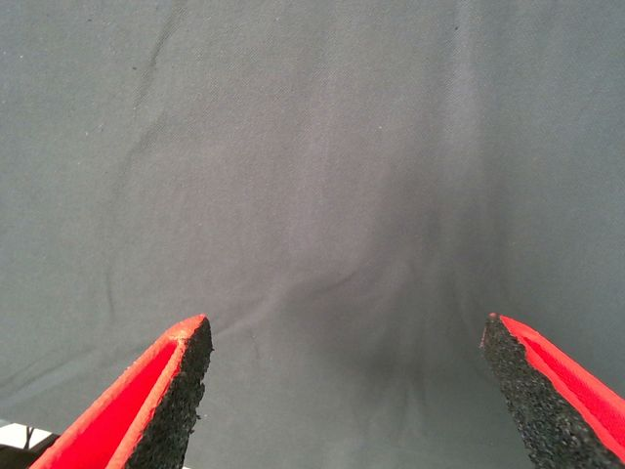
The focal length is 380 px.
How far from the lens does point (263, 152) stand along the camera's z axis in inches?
6.49

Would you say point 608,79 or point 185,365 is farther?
point 608,79

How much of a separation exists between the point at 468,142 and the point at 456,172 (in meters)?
0.013

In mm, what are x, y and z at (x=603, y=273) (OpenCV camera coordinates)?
(128, 14, 165)

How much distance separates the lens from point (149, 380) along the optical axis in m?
0.072

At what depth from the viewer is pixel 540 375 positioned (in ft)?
0.245

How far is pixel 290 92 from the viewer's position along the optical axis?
158 millimetres

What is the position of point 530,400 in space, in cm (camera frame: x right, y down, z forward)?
(4.6, 3.3, 7.9)

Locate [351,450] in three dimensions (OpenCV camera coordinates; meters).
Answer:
(0.019, 0.108, 0.193)

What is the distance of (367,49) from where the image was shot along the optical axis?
153mm

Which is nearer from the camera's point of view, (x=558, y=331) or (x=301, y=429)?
(x=558, y=331)

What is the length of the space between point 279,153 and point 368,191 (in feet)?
0.138

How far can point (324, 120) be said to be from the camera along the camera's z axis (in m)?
0.160

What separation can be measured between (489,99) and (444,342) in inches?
4.30

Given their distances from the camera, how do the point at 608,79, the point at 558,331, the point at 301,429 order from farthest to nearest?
the point at 301,429 → the point at 558,331 → the point at 608,79

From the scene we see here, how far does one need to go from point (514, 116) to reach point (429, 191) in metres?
0.046

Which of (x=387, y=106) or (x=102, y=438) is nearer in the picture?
(x=102, y=438)

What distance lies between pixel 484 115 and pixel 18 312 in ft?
0.796

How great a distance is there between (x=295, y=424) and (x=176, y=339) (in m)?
0.134

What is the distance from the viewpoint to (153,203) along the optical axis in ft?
0.568

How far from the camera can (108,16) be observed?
15.6cm

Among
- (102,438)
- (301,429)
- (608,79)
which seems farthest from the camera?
(301,429)

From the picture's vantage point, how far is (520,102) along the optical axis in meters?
0.153
